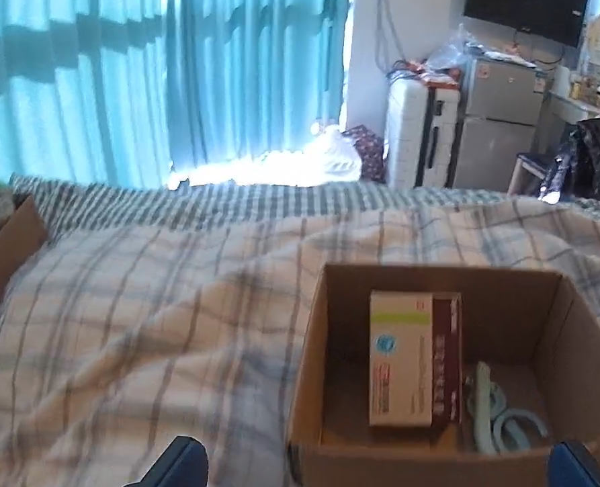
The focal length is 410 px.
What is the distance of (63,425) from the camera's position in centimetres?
26.1

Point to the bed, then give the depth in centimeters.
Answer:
(124, 348), 31.6 centimeters

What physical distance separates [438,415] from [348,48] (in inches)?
83.60

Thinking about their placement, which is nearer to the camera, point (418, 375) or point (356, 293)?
point (418, 375)

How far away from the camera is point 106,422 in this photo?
25.9cm

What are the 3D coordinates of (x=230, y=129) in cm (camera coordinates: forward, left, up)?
(233.6, 42.0, 66.7)

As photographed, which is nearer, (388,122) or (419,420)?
(419,420)

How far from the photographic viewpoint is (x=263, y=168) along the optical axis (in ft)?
7.33

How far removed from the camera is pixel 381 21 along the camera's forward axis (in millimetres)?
1932

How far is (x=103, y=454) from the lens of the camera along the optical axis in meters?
0.24

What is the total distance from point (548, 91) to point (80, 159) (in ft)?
7.35

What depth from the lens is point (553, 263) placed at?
1.398 feet

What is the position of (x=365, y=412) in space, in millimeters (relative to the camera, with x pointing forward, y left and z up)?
(320, -53, -140)

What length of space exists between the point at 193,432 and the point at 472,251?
38.4cm

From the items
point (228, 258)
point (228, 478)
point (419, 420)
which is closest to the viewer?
point (228, 478)

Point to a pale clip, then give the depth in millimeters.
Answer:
(497,412), 291 millimeters

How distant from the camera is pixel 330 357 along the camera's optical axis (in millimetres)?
367

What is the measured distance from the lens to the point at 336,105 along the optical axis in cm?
223.5

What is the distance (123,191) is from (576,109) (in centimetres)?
207.5
